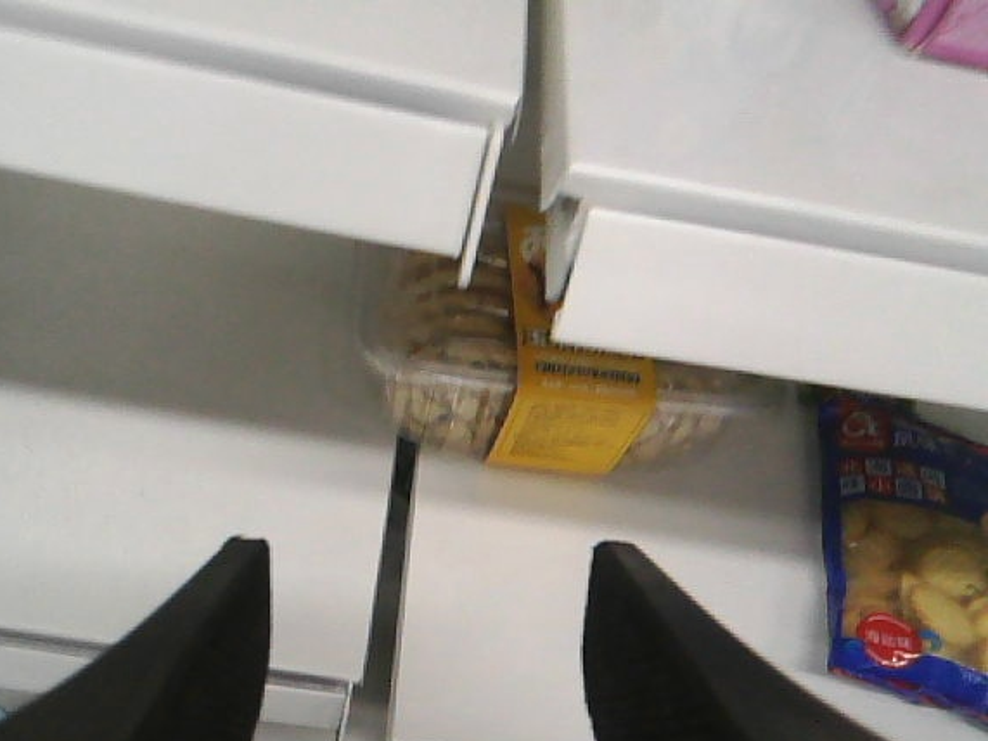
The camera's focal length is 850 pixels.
Up or down, going by the wrist camera, to point the end effector at the pink box at (947, 30)? Tell me briefly.
=> Move up in the image.
If I wanted my jaws lined up with the pink box at (947, 30), how far would I slide sideways? Tell me briefly.
=> Roughly 5.5in right.
If the hand keeps moving straight where it points, how far until the fingertips are level with the pink box at (947, 30)? Tell me briefly.
=> The pink box at (947, 30) is 5.9in ahead.
